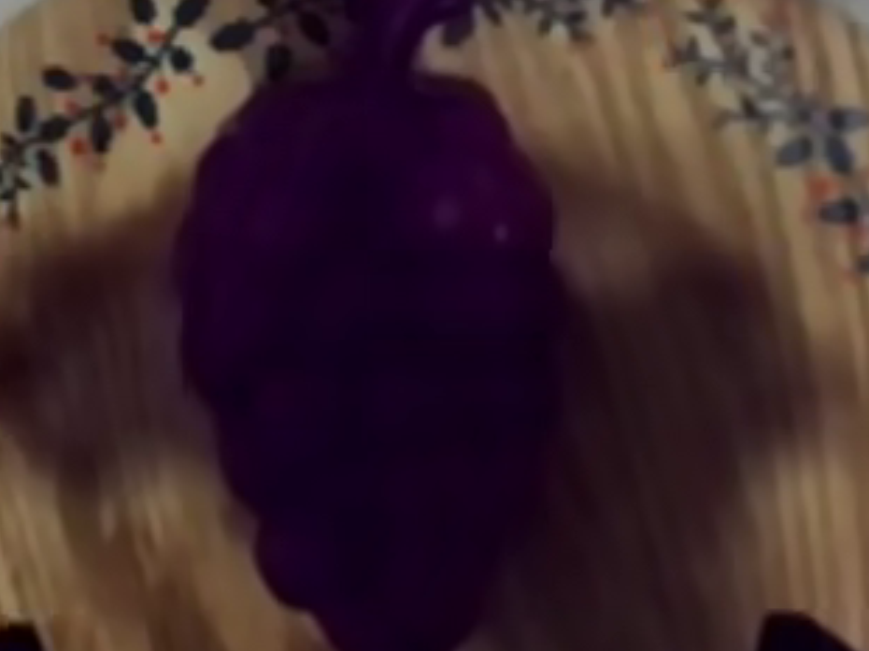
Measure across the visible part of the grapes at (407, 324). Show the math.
Physical span ≈ 6.1 cm
Edges: (200, 395), (558, 273)
Span in the image = √((558 − 200)² + (395 − 273)²) = 378 px
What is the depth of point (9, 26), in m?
0.194
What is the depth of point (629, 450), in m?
0.208
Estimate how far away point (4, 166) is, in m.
0.204
